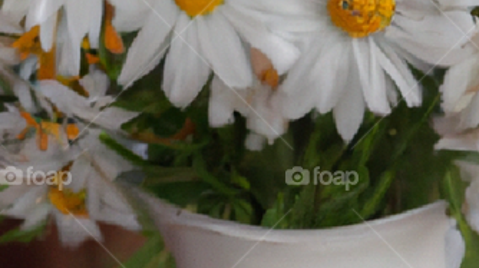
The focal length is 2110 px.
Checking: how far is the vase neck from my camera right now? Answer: 19.0 inches from the camera.
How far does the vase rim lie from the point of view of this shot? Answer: Roughly 18.8 inches.
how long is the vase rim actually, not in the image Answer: My estimate is 2.6 inches.
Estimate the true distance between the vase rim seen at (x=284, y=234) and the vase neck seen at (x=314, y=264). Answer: Roughly 0.4 inches in a straight line.
